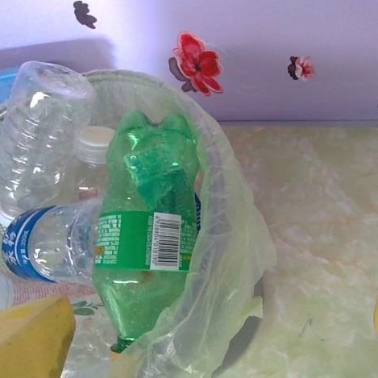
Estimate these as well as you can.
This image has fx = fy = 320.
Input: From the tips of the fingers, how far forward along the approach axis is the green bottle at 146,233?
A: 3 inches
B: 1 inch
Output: A
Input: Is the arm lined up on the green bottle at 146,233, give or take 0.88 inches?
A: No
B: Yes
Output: A
